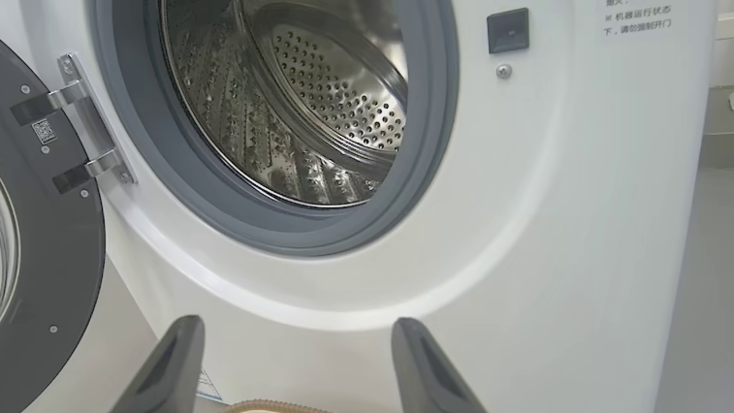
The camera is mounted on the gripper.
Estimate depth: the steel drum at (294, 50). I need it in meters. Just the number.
0.757
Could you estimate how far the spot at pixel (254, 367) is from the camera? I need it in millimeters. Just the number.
563
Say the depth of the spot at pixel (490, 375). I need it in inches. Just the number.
16.4
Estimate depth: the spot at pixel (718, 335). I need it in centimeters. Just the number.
66.0
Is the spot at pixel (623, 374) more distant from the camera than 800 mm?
no
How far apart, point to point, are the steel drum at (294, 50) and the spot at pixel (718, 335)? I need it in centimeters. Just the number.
69.1
